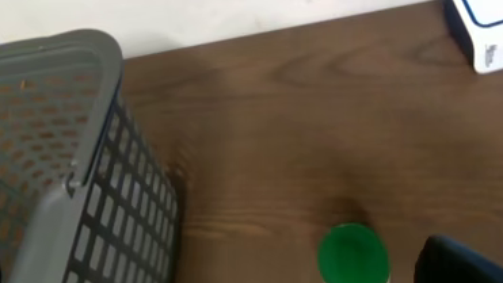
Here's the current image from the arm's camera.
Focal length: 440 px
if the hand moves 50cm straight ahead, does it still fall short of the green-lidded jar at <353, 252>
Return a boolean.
False
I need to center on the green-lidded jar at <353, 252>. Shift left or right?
Right.
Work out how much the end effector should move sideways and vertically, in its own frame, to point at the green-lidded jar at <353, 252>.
Right: 14.2cm, down: 23.8cm.
